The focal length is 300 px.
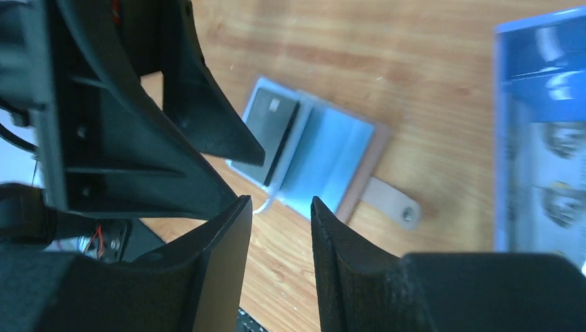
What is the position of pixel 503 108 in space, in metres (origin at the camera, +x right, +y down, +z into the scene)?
(0.103, -0.027, 0.141)

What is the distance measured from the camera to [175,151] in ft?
0.455

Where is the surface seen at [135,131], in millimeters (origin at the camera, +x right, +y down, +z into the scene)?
(-70, -15, 135)

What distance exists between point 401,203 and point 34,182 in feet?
2.548

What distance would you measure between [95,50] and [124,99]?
0.020 metres

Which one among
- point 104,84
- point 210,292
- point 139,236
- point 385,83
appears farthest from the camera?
point 139,236

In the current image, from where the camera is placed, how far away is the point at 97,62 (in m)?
0.111

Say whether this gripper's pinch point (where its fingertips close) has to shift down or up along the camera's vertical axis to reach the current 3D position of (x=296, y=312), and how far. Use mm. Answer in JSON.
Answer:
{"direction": "down", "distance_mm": 118}

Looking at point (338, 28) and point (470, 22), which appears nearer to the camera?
point (470, 22)

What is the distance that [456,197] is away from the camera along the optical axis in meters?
0.209

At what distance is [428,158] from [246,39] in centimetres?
23.1

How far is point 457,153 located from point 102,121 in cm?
21.8

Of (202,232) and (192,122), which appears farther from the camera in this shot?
(192,122)

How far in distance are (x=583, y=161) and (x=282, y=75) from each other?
0.236m

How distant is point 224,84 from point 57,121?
241 millimetres

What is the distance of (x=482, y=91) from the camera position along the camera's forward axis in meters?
0.204

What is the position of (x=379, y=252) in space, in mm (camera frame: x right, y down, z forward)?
(24, 23, 79)

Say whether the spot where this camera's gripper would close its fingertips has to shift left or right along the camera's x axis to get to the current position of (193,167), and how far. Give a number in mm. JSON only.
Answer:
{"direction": "left", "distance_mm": 41}

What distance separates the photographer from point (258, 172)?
295mm

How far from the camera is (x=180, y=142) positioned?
0.137 meters

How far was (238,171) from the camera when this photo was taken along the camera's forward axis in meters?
0.312

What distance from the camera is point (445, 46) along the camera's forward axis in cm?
21.8

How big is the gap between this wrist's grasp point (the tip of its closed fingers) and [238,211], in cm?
3.4

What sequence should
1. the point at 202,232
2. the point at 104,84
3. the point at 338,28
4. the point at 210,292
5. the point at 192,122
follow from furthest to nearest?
the point at 338,28
the point at 192,122
the point at 104,84
the point at 202,232
the point at 210,292

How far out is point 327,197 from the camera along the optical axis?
0.258 m

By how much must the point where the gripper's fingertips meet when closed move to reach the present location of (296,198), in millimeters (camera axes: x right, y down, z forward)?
(11, 12, 126)

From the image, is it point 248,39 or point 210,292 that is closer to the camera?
point 210,292
